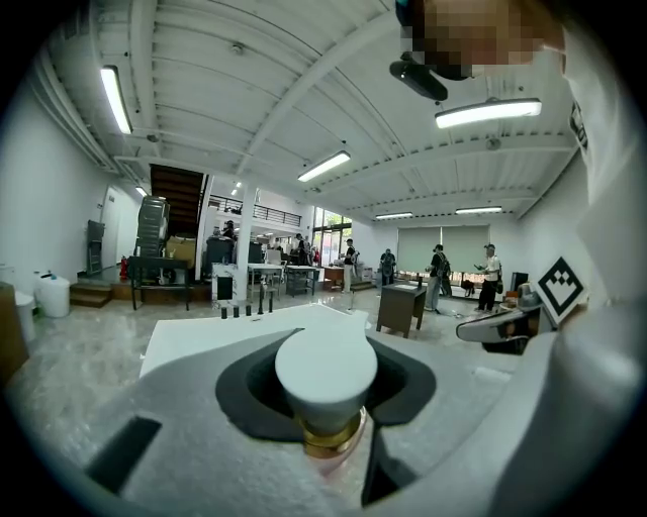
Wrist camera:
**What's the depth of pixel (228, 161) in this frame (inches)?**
Around 102.5 inches

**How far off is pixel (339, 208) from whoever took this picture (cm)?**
Around 492.0 centimetres

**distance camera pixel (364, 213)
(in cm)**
Around 505.2 centimetres

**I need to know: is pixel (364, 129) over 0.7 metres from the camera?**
Yes

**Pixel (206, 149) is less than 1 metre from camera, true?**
No

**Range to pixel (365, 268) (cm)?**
Around 544.6 centimetres

